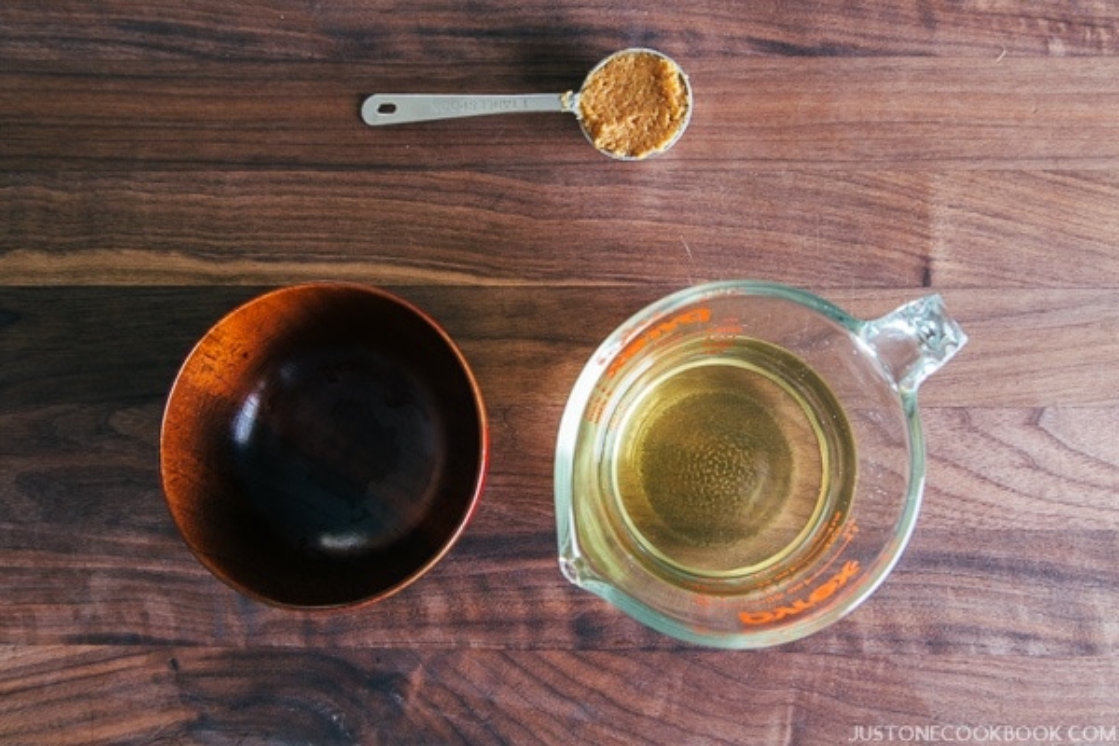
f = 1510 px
how long is the measuring spoon at pixel <579, 103> actually, not in the image
Measure in inches.
4.5 inches

Give me a length estimate for the spoon handle at pixel <455, 107>. Measure in inches.
2.9 inches

From this photo, how wide is the wooden bowl? Measure in inches.
4.5 inches

How far is the measuring spoon at pixel <579, 103> from the wooden bowl at pixel <321, 444>? Measure in inches.
6.0 inches

Compared to 10 inches, is the glass measuring cup at pixel <746, 461> wider?
no

Teleop here, how wide is the bowl rim so I can set the jaws? Measure in inches.
4.3 inches

